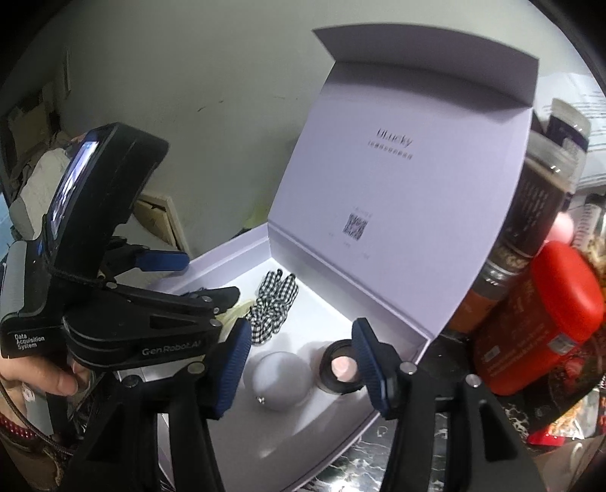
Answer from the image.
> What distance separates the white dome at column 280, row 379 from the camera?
roughly 0.162 meters
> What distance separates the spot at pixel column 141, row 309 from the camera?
roughly 0.091 meters
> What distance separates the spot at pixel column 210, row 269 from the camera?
roughly 0.251 meters
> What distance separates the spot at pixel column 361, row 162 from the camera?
roughly 0.194 meters
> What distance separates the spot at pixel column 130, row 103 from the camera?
roughly 0.477 meters
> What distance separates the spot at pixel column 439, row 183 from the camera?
roughly 0.151 meters
